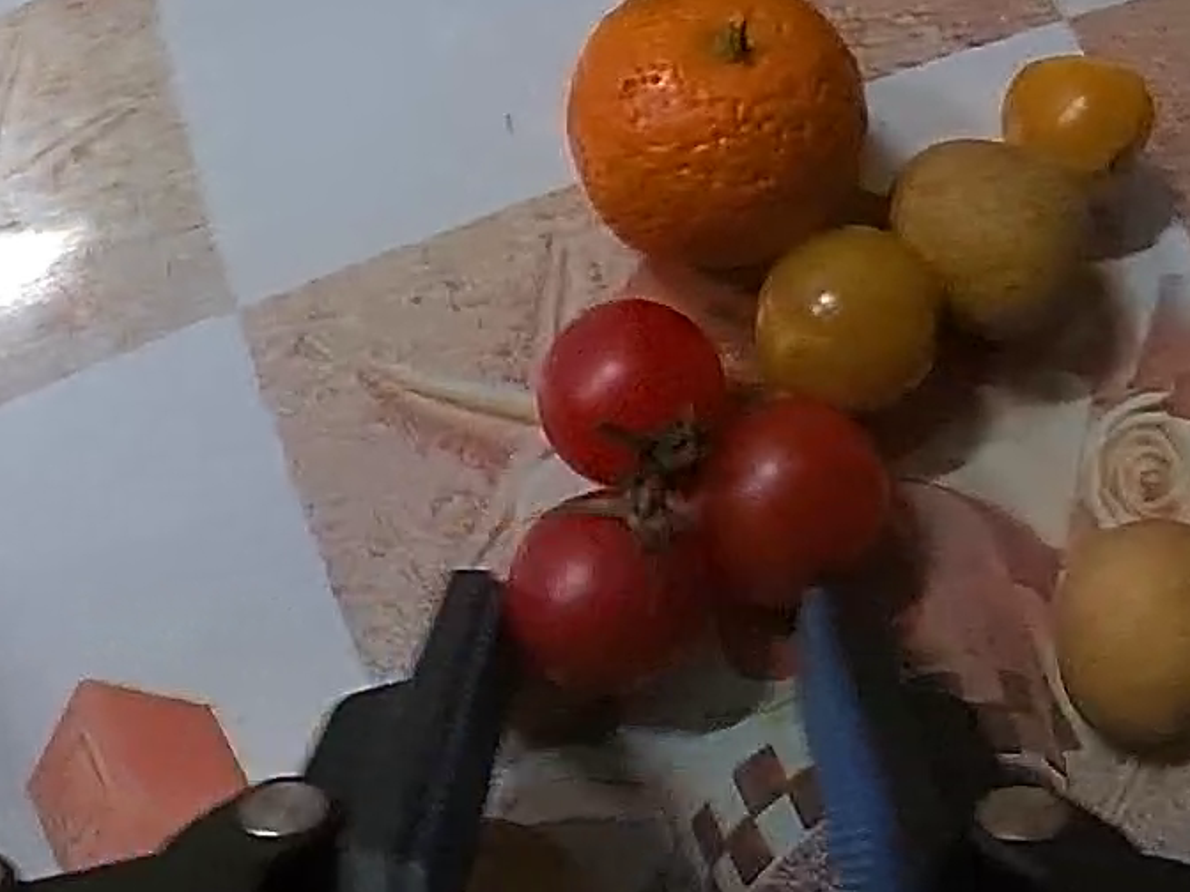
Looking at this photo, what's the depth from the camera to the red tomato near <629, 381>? about 11.7 cm
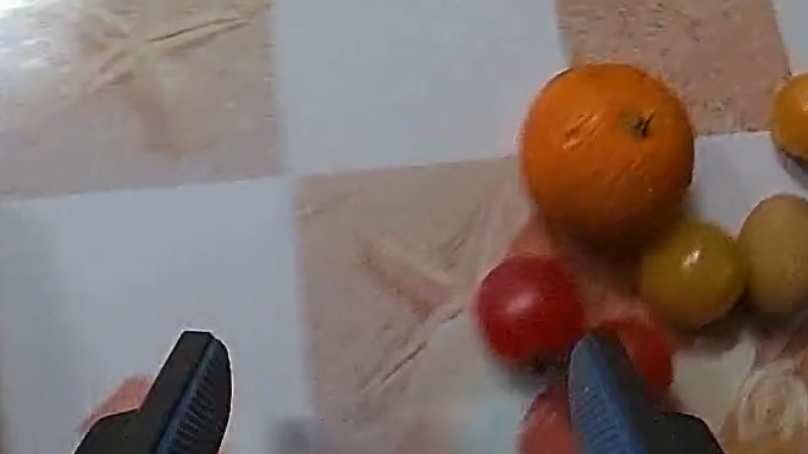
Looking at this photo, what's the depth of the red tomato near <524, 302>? about 13.8 cm
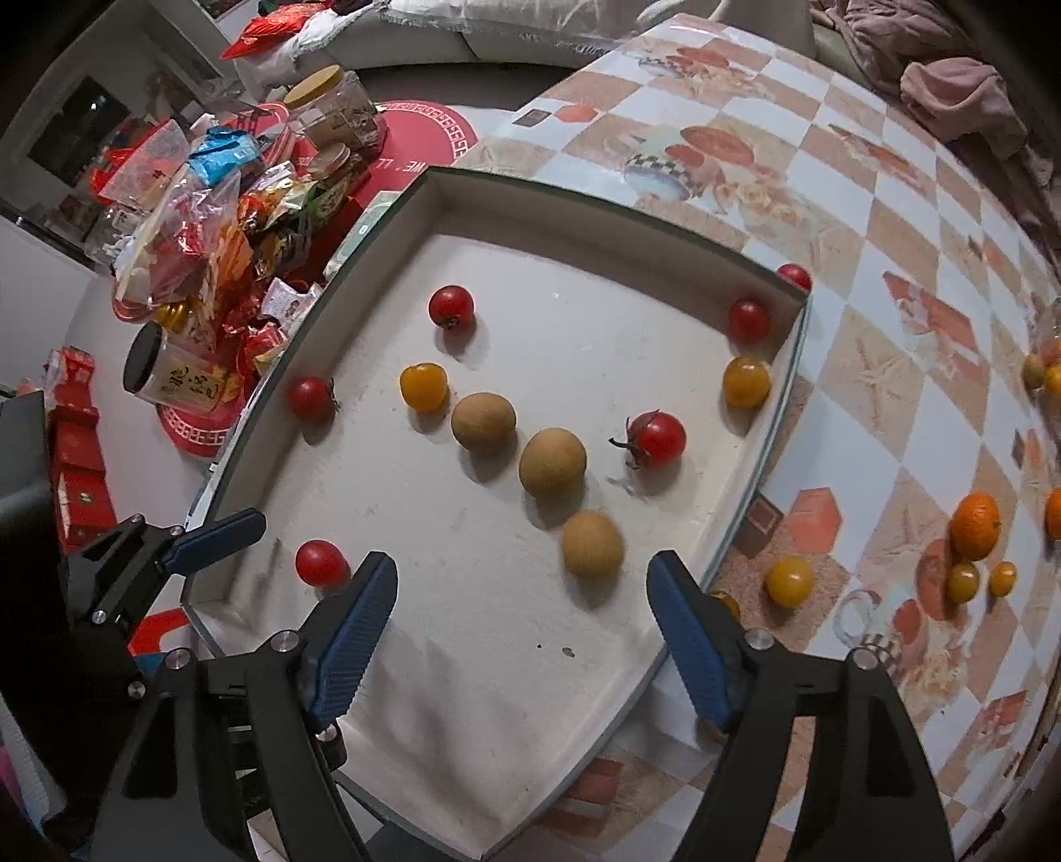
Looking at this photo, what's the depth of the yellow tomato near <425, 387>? about 17.0 cm
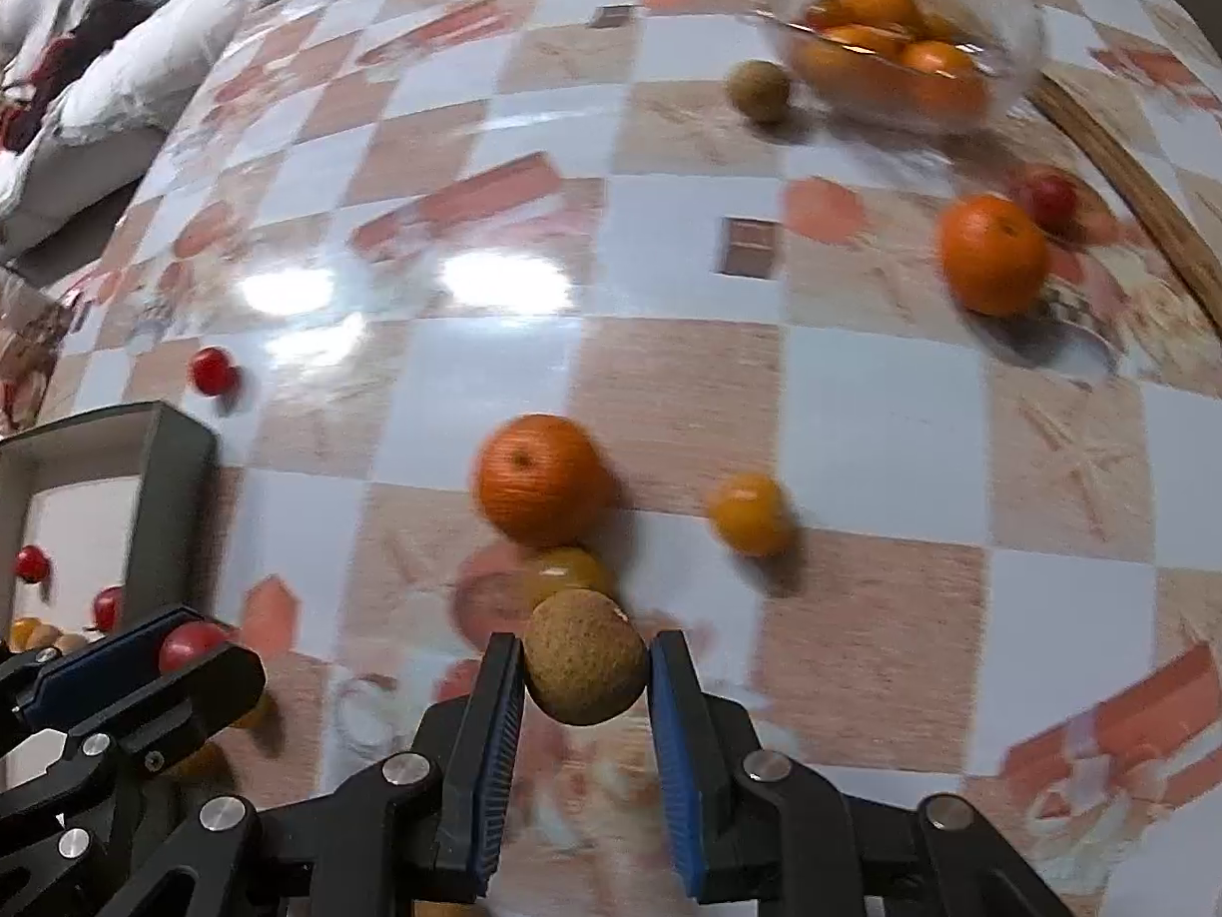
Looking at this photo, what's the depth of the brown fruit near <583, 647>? about 11.2 cm
